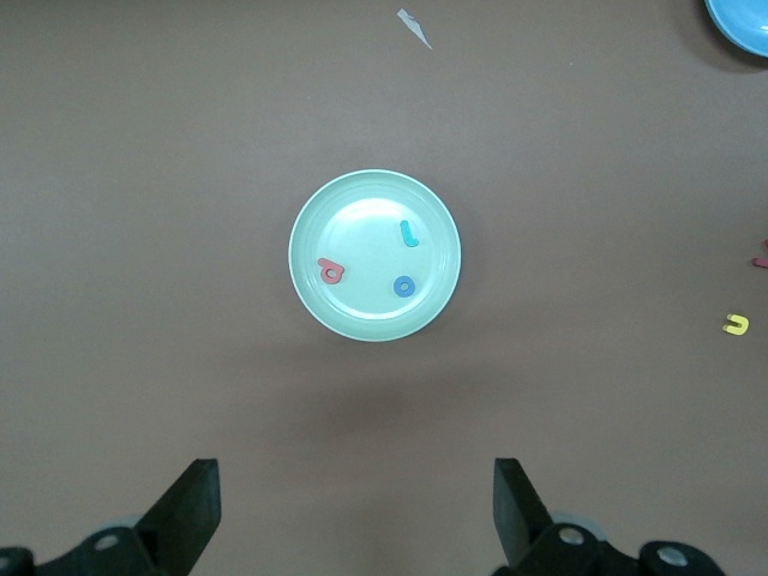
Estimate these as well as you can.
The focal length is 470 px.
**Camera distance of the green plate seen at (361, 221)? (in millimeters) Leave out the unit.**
547

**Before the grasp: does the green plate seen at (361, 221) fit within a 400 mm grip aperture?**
Yes

